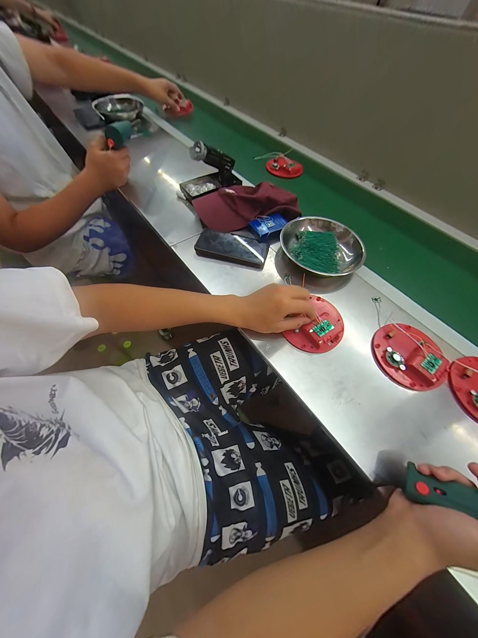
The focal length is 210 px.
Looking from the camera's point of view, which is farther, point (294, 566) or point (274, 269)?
point (274, 269)

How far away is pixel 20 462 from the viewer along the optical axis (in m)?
0.18

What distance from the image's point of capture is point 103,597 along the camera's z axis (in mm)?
186

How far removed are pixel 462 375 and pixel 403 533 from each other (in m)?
0.28

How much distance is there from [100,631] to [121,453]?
131 millimetres

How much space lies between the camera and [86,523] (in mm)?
203

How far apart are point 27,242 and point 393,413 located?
1019 mm

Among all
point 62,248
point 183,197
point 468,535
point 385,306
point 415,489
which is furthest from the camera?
point 62,248

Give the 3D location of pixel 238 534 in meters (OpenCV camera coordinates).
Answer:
(-0.001, 0.370, 0.353)

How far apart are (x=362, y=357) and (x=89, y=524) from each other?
432 millimetres

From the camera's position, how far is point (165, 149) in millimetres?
893

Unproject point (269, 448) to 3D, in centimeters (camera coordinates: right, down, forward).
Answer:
(6.3, 27.1, 42.9)

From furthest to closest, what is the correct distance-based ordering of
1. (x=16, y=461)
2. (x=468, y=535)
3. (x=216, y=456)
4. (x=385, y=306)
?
1. (x=385, y=306)
2. (x=216, y=456)
3. (x=468, y=535)
4. (x=16, y=461)

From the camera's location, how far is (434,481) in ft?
0.81

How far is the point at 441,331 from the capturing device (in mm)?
407

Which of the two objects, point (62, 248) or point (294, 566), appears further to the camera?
point (62, 248)

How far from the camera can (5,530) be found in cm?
16.3

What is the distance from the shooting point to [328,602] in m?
0.22

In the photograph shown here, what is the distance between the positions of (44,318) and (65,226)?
60.4cm

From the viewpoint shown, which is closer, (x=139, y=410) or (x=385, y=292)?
(x=139, y=410)

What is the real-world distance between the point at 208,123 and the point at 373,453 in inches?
52.32

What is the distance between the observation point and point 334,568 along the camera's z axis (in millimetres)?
235

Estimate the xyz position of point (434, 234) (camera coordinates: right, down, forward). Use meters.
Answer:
(0.508, -0.218, 0.532)
